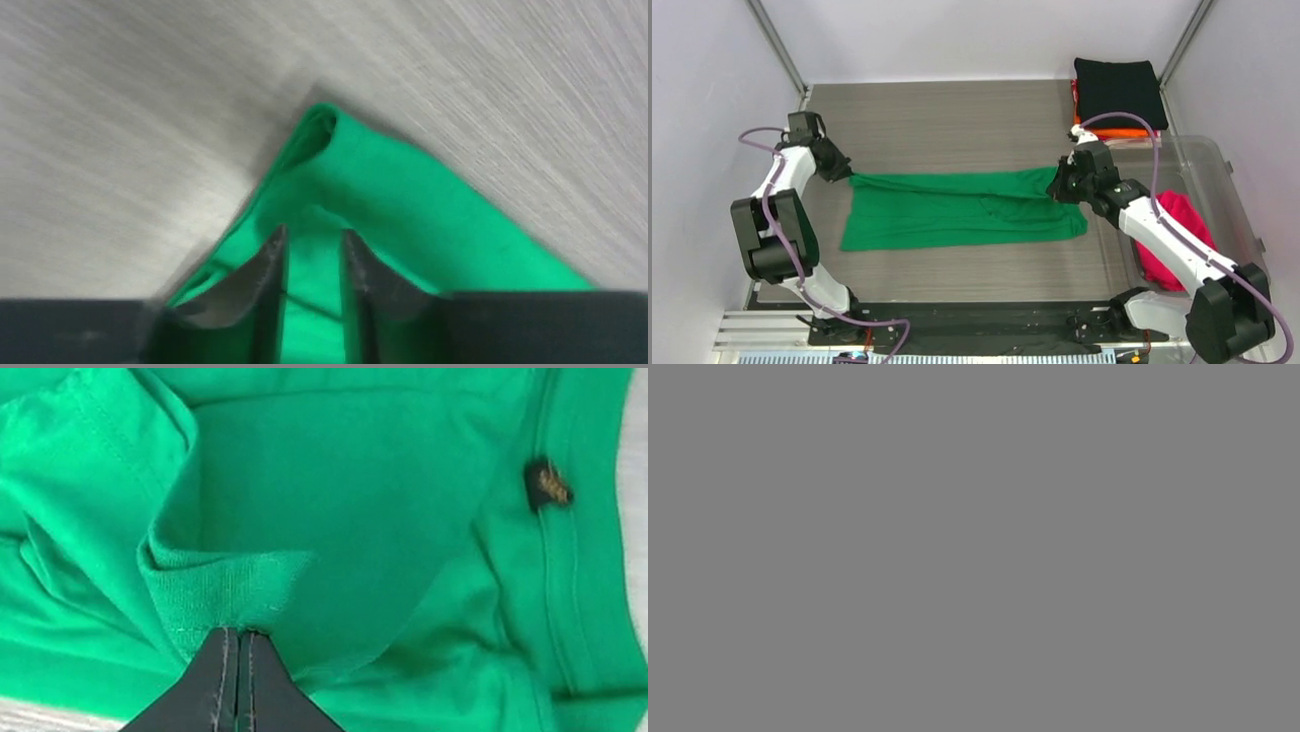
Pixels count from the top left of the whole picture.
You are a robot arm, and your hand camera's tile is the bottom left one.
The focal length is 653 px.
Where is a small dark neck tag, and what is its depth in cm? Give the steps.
Pixel: (547, 481)
Opposite edges: (542, 457), (552, 506)
Span in pixels = √((552 − 542)² + (506 − 457)²) = 50 px
Real span ≈ 1.7 cm
Distance from the camera = focal length × real span ÷ span in pixels = 653 × 1.7 ÷ 50 = 22.2 cm
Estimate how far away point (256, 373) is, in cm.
25.0
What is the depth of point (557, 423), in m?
0.217
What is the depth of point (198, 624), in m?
0.154
